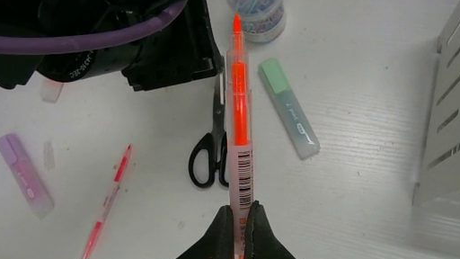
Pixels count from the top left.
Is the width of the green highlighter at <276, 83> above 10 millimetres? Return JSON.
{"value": true}
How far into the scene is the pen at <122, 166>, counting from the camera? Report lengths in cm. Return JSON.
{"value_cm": 41.0}
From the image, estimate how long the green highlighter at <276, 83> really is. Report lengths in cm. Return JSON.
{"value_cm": 11.4}
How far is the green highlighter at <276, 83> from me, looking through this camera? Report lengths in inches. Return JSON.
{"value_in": 15.0}
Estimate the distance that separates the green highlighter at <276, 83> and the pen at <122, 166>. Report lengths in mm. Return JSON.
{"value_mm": 199}
